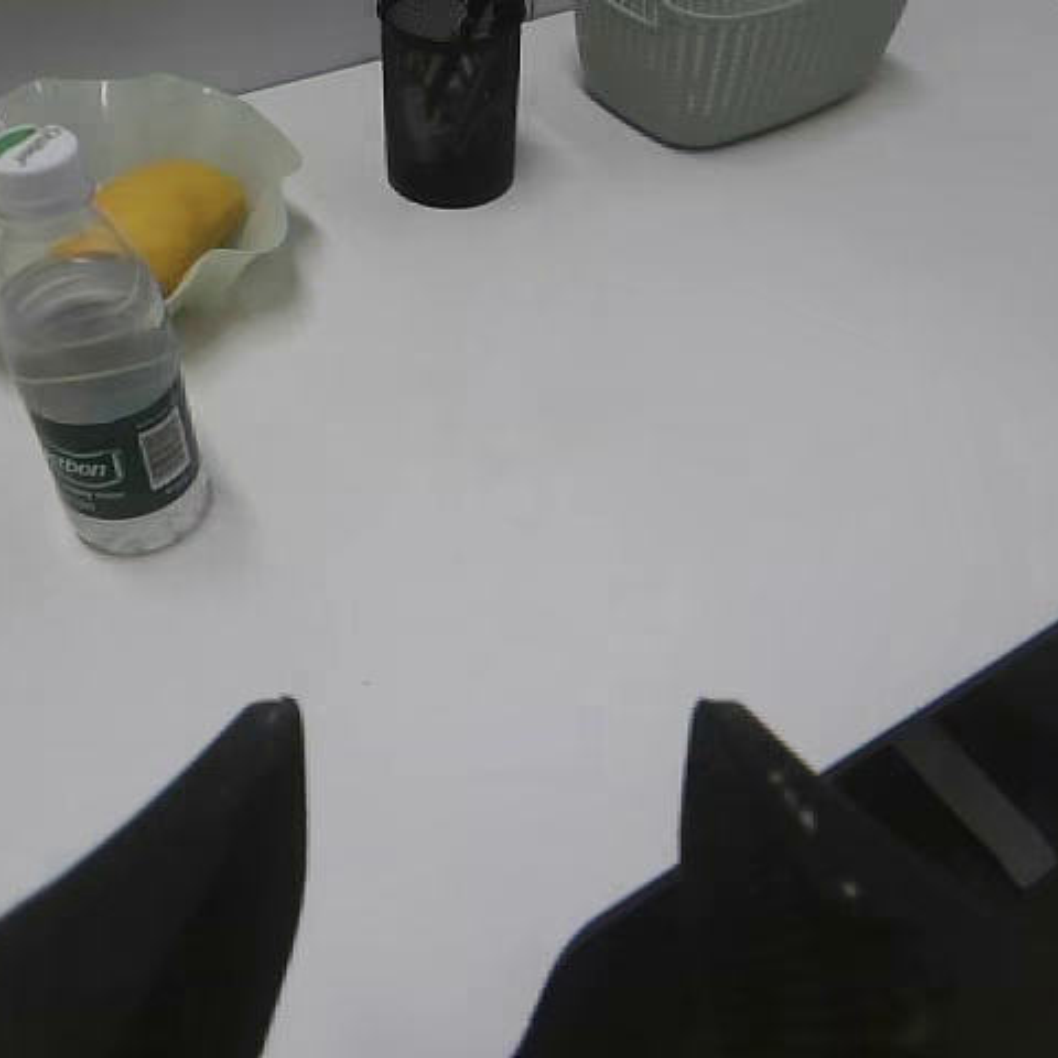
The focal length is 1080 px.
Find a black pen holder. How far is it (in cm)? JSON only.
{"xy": [450, 106], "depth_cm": 58.9}
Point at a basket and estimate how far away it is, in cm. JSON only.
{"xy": [732, 67], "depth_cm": 64.0}
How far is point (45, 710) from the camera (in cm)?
40.1
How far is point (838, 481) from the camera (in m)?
0.49
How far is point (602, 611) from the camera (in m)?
0.44
